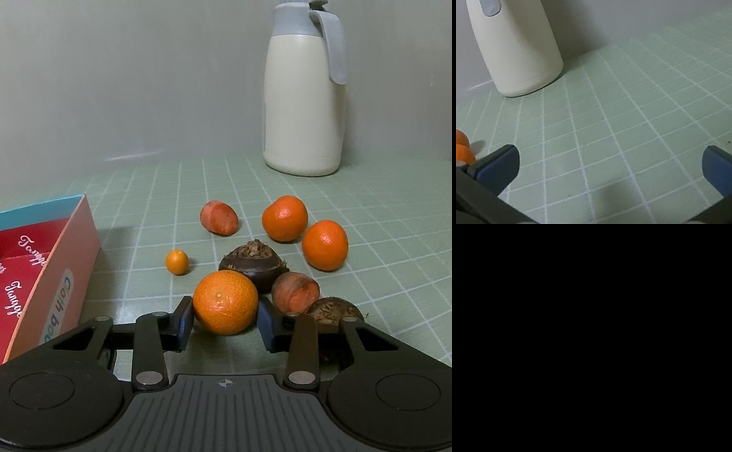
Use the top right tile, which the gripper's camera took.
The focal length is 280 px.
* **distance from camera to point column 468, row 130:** 16.0 inches
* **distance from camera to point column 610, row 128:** 11.3 inches
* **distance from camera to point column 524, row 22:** 16.1 inches
